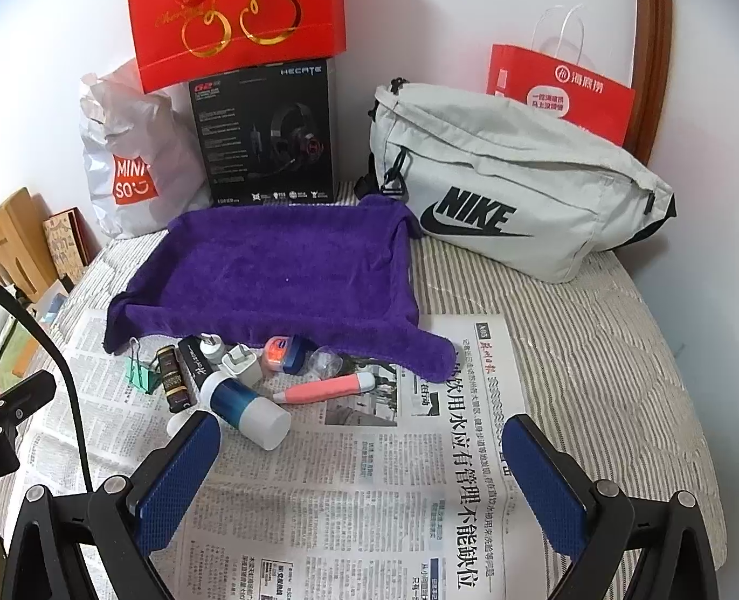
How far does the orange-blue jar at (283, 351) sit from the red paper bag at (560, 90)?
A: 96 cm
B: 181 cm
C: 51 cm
C: 51 cm
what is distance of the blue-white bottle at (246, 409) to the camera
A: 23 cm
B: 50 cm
A: 23 cm
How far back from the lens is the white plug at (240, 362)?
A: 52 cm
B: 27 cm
B: 27 cm
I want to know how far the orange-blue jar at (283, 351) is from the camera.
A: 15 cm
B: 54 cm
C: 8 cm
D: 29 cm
D: 29 cm
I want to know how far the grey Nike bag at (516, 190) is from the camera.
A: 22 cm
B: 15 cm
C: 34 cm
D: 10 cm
C: 34 cm
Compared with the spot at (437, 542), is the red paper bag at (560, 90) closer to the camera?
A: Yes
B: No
B: No
